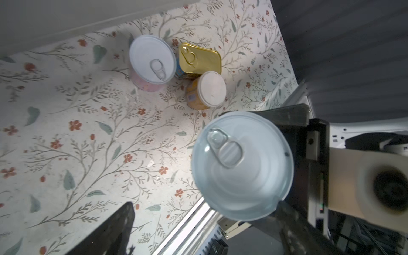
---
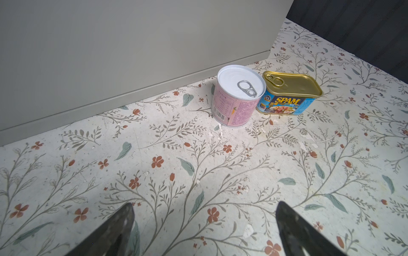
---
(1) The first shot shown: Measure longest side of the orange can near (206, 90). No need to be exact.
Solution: 9 centimetres.
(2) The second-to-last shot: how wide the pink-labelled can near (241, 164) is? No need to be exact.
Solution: 7 centimetres.
